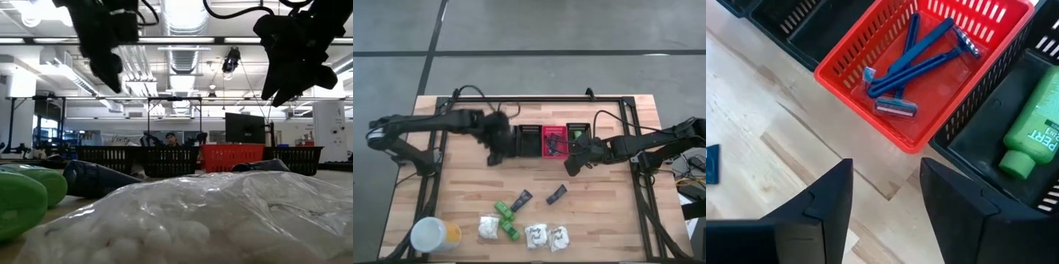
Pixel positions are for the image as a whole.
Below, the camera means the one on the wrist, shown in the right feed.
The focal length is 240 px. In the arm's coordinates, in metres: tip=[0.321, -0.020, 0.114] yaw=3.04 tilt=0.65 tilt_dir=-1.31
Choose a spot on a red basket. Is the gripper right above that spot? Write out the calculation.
Red basket: pixel (855, 84)
Going straight down, the gripper lands at: (915, 182)
Gap right in the image ≈ -0.057 m
Gap up in the image ≈ 0.103 m
Image right, in the arm's axes = (cos(yaw), sin(yaw)) = (cos(3.04), sin(3.04)) = (-0.995, 0.101)
Image up, in the arm's axes = (-sin(yaw), cos(yaw)) = (-0.101, -0.995)
Move = gap right * image right + gap up * image up = -0.057 * (-0.995, 0.101) + 0.103 * (-0.101, -0.995) = (0.046, -0.108) m
New position = tip + move = (0.321, -0.020) + (0.046, -0.108) = (0.367, -0.128) m
Distance to move = sqrt(0.046^2 + (-0.108)^2) = 0.117 m
Lined up (within 0.02 m)? 0.117 >= 0.02, so no
